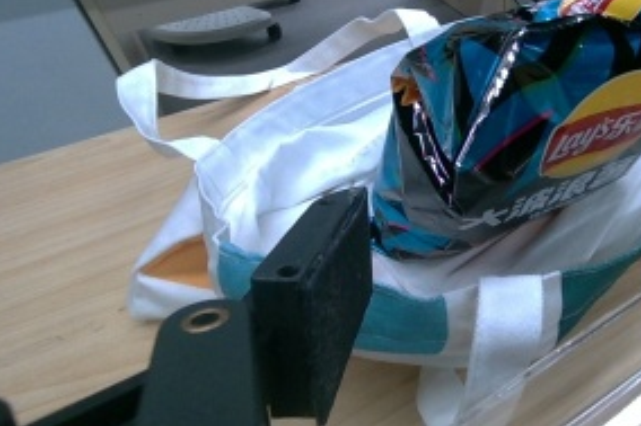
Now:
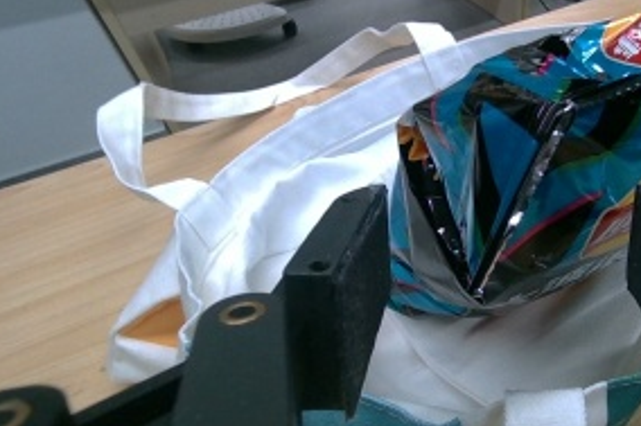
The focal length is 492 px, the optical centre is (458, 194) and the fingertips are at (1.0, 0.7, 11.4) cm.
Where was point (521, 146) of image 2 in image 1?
[489, 62]
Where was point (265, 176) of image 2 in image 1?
[269, 139]
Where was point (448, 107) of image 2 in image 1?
[435, 50]
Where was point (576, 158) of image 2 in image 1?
[531, 82]
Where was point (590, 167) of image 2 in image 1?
[542, 89]
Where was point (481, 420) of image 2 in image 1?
[461, 298]
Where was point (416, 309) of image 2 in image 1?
[404, 252]
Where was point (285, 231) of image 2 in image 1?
[287, 189]
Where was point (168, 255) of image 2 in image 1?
[184, 203]
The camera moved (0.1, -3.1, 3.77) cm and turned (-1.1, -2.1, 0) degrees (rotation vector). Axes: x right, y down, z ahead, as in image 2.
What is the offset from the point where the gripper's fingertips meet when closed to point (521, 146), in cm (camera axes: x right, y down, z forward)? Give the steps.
Match in image 1: (489, 62)
Lens distortion: small
Corrected for the turn = (489, 62) rotated by (1.1, 2.1, 0) degrees = (507, 51)
Disparity in y = 51 - 146 = -95 px
Pixels from centre = 51 - 194 = -143 px
Depth = (focal length × move down - pixels from centre × move ahead) / disparity = (492 × (-3.1) - (-143) × 3.77) / (-95) = (-1525.2 - (-539.11)) / (-95) = -986.09 / (-95) = 10.4 cm
Right of the camera = (x - centre x) × depth / focal length = (521 - 458) × 10.4 / 492 = 1.3 cm
Down from the camera = (y - centre y) × depth / focal length = (146 - 194) × 10.4 / 492 = -1.0 cm
From the fingertips = (right, down, depth) - fingertips = (1.3, -1.0, 10.4) - (1.0, 0.7, 11.4) = (0.3, -1.7, -1.0) cm
Between the fingers? no
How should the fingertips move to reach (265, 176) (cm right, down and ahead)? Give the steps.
Match in image 1: (269, 139)
Lens distortion: small
Corrected for the turn = (269, 139) rotated by (1.1, 2.1, 0) degrees = (289, 130)
Disparity in y = 130 - 176 = -46 px
Pixels from centre = 130 - 194 = -64 px
Depth = (focal length × move down - pixels from centre × move ahead) / disparity = (492 × (-3.1) - (-64) × 3.77) / (-46) = (-1525.2 - (-241.28)) / (-46) = -1283.92 / (-46) = 27.9 cm
Right of the camera = (x - centre x) × depth / focal length = (265 - 458) × 27.9 / 492 = -10.9 cm
Down from the camera = (y - centre y) × depth / focal length = (176 - 194) × 27.9 / 492 = -1.0 cm
From the fingertips = (right, down, depth) - fingertips = (-10.9, -1.0, 27.9) - (1.0, 0.7, 11.4) = (-11.9, -1.7, 16.5) cm
Between the fingers? no
